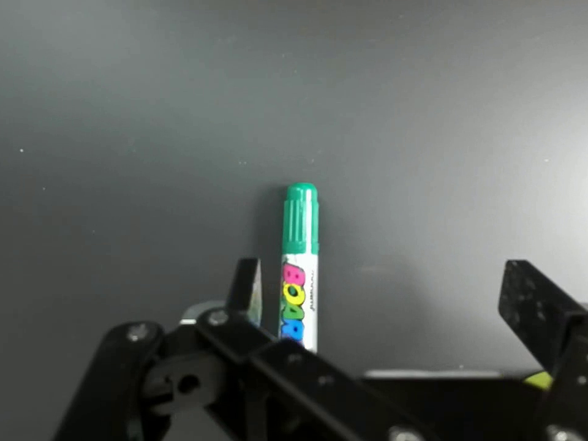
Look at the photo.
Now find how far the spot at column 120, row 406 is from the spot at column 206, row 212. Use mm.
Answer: approximately 141 mm
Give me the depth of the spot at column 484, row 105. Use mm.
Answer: approximately 229 mm
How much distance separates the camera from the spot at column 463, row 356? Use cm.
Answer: approximately 22.2 cm
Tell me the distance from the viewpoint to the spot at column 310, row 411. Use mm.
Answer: approximately 79 mm
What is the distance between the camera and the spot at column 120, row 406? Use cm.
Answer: approximately 8.5 cm
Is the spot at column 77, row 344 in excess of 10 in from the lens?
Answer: nope
